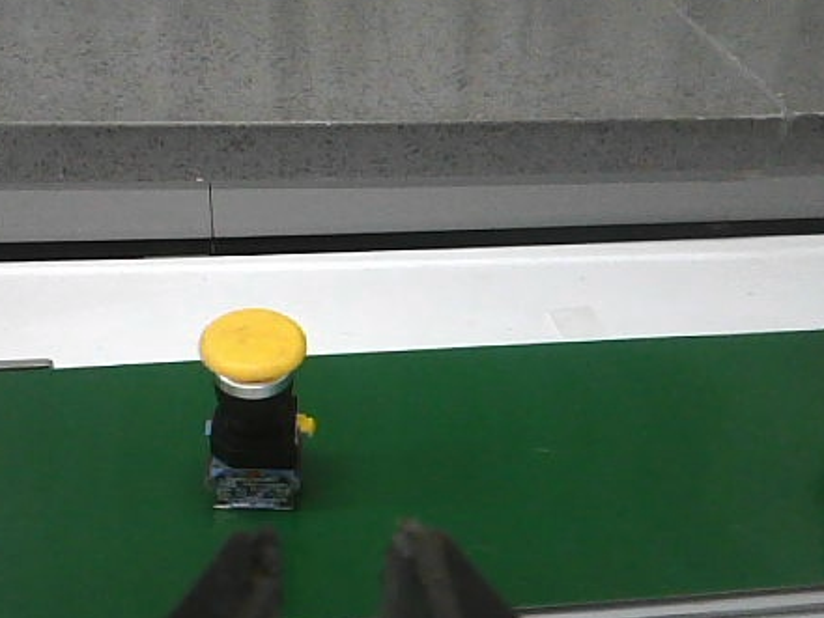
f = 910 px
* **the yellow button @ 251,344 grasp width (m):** 0.037
